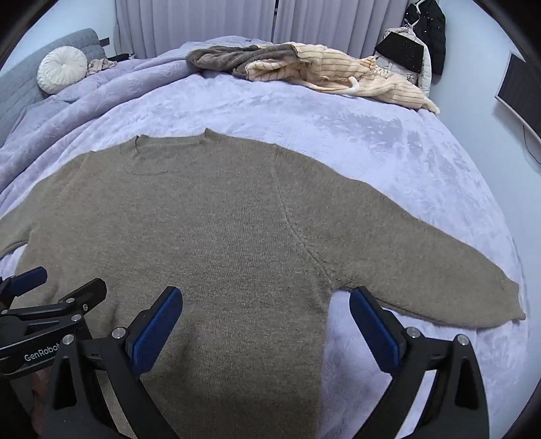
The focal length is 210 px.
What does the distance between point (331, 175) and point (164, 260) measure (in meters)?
0.21

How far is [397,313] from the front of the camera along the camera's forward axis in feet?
0.51

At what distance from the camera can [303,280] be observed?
0.17m

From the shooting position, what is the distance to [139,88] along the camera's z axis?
1.341 feet

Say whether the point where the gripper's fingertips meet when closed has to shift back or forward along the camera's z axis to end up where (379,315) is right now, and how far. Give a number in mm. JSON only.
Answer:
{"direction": "back", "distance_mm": 52}

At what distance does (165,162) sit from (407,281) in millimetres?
325

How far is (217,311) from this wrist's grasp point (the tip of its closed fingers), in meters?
0.05

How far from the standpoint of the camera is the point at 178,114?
0.33m

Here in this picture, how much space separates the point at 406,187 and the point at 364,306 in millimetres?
255

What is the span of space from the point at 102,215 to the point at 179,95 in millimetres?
351

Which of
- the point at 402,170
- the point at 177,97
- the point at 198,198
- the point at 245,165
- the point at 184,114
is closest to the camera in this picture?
the point at 198,198

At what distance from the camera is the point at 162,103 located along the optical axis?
35.0 centimetres

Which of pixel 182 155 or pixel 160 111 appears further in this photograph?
pixel 160 111

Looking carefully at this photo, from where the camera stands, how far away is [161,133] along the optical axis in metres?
0.30

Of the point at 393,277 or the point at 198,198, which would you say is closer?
the point at 393,277

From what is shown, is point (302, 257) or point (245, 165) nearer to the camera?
point (302, 257)

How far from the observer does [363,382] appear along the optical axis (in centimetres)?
11.9

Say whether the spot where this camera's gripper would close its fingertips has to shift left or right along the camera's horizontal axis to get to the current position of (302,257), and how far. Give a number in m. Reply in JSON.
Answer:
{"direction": "right", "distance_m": 0.031}

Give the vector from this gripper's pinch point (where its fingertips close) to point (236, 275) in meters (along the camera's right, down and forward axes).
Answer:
(-0.024, 0.000, 0.037)

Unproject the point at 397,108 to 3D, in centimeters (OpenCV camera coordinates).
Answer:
(39.5, -36.7, 44.7)

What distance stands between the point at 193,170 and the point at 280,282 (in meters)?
0.17

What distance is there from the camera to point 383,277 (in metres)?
0.17

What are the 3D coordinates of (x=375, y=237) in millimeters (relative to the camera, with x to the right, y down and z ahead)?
(116, 7, 198)

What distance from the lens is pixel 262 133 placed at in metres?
0.29

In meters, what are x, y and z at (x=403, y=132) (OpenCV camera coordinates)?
(0.307, -0.219, 0.348)

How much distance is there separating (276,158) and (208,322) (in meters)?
0.20

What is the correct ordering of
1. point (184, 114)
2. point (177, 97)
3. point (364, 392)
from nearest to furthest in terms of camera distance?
point (364, 392), point (184, 114), point (177, 97)
